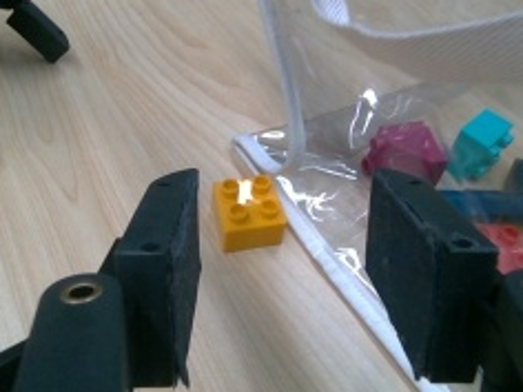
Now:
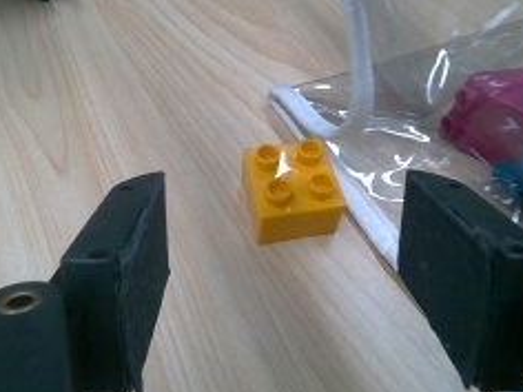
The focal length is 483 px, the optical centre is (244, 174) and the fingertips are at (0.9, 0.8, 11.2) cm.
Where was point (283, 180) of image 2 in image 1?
[242, 205]
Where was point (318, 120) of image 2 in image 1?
[268, 160]
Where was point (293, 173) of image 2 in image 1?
[249, 200]
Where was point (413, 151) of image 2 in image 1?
[340, 185]
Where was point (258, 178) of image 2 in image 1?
[223, 203]
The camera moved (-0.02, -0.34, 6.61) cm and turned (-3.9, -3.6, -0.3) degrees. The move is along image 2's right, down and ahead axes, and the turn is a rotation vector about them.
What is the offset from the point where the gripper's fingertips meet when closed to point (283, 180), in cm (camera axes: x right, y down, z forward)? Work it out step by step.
In image 1: (242, 205)
Lens distortion: small
With the camera's turn undone = (242, 205) rotated by (3.9, 3.6, 0.3) degrees = (272, 172)
Disparity in x = 272 − 283 = -11 px
Pixels from centre = 272 − 244 = 28 px
Depth = (focal length × move right − pixels from centre × move ahead) / disparity = (483 × (-0.02) − 28 × 6.61) / (-11) = (-9.66 − 185.08) / (-11) = -194.74 / (-11) = 17.7 cm
Right of the camera = (x − centre x) × depth / focal length = (283 − 244) × 17.7 / 483 = 1.4 cm
Down from the camera = (y − centre y) × depth / focal length = (180 − 174) × 17.7 / 483 = 0.2 cm
Offset = (right, down, depth) − fingertips = (1.4, 0.2, 17.7) − (0.9, 0.8, 11.2) = (0.5, -0.6, 6.5) cm
Between the fingers? no
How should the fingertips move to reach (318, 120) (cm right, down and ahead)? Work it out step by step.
In image 1: (268, 160)
Lens distortion: small
With the camera's turn undone = (268, 160) rotated by (3.9, 3.6, 0.3) degrees = (299, 127)
Disparity in x = 299 − 318 = -19 px
Pixels from centre = 299 − 244 = 55 px
Depth = (focal length × move right − pixels from centre × move ahead) / disparity = (483 × (-0.02) − 55 × 6.61) / (-19) = (-9.66 − 363.55) / (-19) = -373.21 / (-19) = 19.6 cm
Right of the camera = (x − centre x) × depth / focal length = (318 − 244) × 19.6 / 483 = 3.0 cm
Down from the camera = (y − centre y) × depth / focal length = (120 − 174) × 19.6 / 483 = -2.2 cm
Offset = (right, down, depth) − fingertips = (3.0, -2.2, 19.6) − (0.9, 0.8, 11.2) = (2.1, -3.0, 8.4) cm
Between the fingers? no
